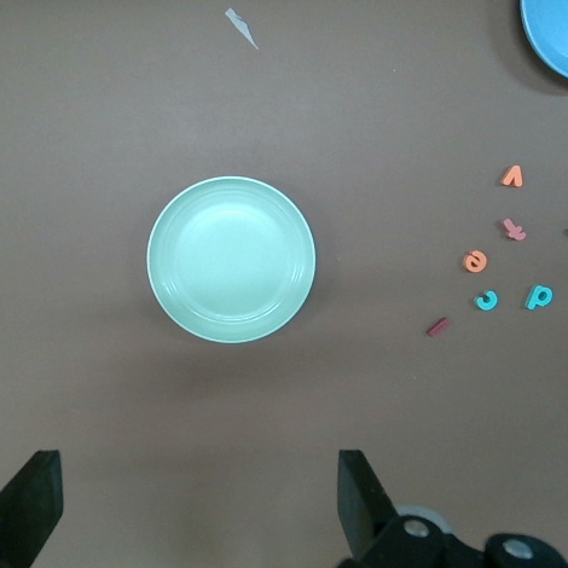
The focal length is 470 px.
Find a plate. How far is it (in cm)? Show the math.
Location: (231, 253)
Edge pixels: (148, 259), (314, 259)
Span in the image = 314 - 148 = 166 px
Physical span: about 19.6 cm
Depth = focal length * physical span / span in the image = 470 * 19.6 / 166 = 55.5 cm
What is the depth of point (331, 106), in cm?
54.3
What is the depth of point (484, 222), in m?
0.565
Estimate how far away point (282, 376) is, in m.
0.602
